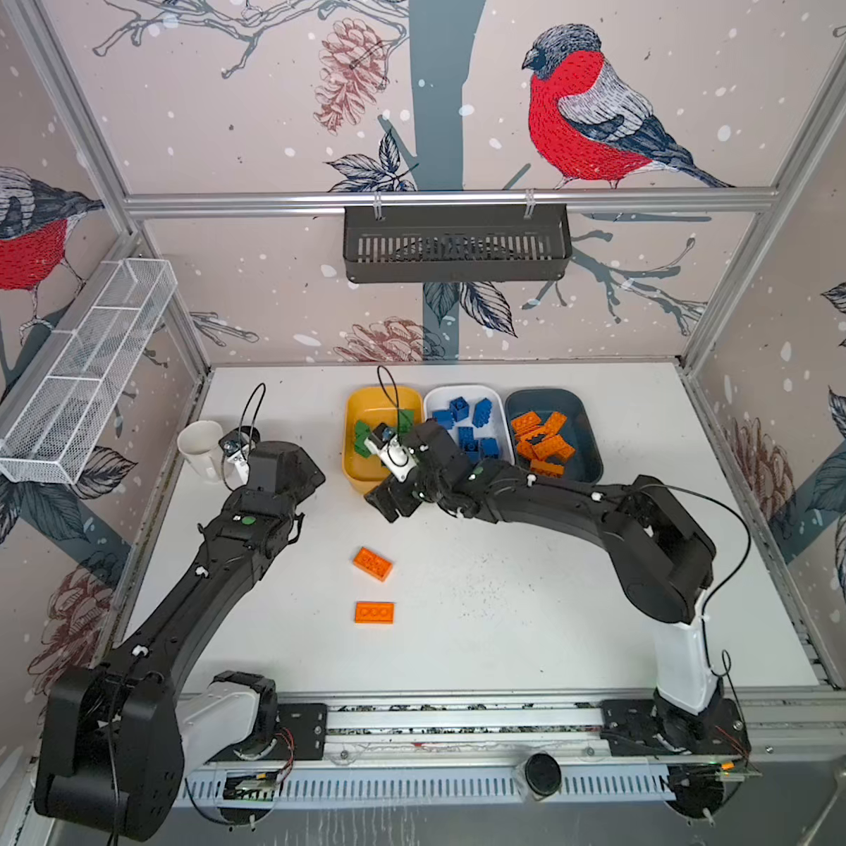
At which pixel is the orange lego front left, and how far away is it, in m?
(366, 611), 0.854 m
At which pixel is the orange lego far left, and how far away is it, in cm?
(368, 561), 90.7 cm
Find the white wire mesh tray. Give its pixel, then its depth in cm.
(120, 309), 89.4 cm
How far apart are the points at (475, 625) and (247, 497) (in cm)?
44.3
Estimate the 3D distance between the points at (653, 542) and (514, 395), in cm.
55.0
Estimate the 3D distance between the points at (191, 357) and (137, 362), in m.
0.412
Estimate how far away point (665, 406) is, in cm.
115.2
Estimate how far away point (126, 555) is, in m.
0.976
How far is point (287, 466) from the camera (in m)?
0.663
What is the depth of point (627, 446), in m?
1.078
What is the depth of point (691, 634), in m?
0.561
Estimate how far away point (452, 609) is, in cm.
86.9
